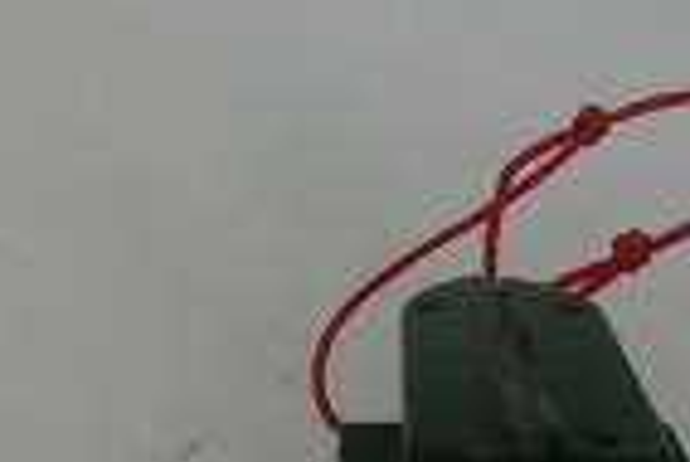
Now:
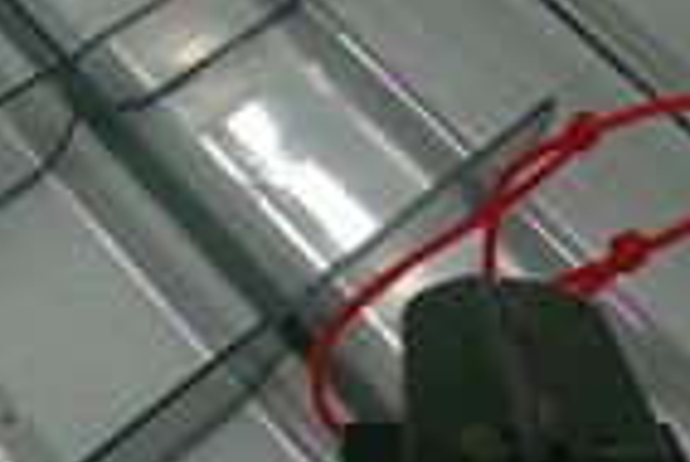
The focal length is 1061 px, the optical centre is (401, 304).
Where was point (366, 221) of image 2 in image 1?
out of view
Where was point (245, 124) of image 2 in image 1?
out of view
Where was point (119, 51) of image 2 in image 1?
out of view
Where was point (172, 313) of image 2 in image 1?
out of view
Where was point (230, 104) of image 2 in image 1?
out of view
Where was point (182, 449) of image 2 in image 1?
out of view
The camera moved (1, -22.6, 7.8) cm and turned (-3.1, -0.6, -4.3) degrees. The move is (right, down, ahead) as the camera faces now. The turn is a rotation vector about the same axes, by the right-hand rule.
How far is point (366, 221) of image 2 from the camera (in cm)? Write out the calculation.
In image 1: out of view, so can't triangulate
Estimated depth ≈ 19.7 cm
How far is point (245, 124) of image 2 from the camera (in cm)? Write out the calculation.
In image 1: out of view, so can't triangulate
Estimated depth ≈ 20.2 cm
